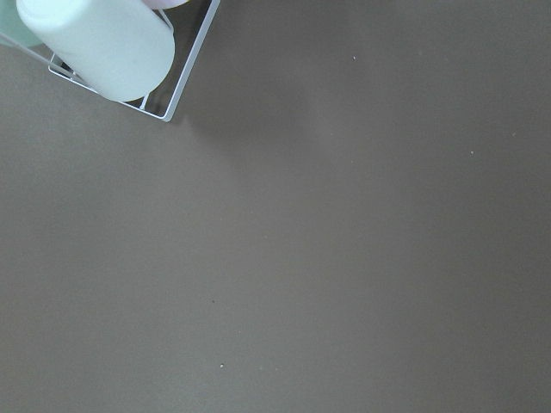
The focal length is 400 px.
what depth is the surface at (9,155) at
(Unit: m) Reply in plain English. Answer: The camera is 0.406 m from the surface at (9,155).
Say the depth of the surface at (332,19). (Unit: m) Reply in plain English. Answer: Its depth is about 0.372 m.
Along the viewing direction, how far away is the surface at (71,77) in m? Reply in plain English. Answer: It's roughly 0.380 m from the lens.
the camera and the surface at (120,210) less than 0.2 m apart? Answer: no
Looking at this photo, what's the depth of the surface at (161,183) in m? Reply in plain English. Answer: Depth: 0.389 m.
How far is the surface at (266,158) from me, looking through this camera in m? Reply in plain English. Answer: It's roughly 0.379 m from the lens.
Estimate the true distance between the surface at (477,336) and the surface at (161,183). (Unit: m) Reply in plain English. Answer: 0.325 m
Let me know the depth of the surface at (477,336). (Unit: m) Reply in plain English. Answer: 0.360 m from the camera.
